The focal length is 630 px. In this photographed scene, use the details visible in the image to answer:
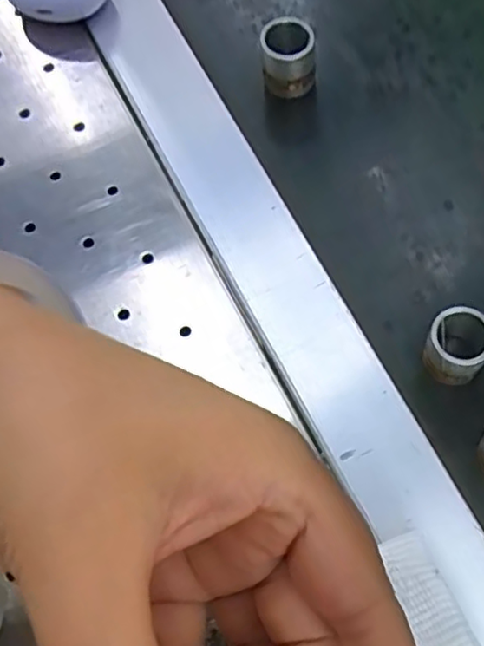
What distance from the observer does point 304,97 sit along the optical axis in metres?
0.334

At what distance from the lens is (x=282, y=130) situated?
13.05 inches

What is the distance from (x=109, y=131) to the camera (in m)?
0.333

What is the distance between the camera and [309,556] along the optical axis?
142 millimetres

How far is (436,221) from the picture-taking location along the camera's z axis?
29.4cm

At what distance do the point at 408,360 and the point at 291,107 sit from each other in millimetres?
146

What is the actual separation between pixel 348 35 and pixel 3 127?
0.176 m

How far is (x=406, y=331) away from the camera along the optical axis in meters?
0.273

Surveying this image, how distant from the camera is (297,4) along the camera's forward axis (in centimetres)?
35.8

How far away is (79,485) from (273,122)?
248 millimetres

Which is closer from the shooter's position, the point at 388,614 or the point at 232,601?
the point at 388,614

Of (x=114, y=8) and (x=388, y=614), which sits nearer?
(x=388, y=614)

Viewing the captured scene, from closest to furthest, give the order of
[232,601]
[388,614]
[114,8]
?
[388,614] < [232,601] < [114,8]

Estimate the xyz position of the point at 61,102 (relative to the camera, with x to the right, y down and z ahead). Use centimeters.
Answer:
(-8.5, -10.3, 34.4)

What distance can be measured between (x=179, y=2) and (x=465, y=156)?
18.0 cm

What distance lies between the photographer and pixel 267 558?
0.492 feet

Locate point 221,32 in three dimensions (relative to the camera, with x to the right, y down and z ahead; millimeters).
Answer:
(-8, -147, 364)

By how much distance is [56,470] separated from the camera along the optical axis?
0.131 meters

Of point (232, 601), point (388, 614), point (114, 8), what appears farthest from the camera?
point (114, 8)

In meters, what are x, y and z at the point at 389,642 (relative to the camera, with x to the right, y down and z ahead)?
(0.035, 0.078, 0.140)

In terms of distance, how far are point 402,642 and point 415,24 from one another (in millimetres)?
310
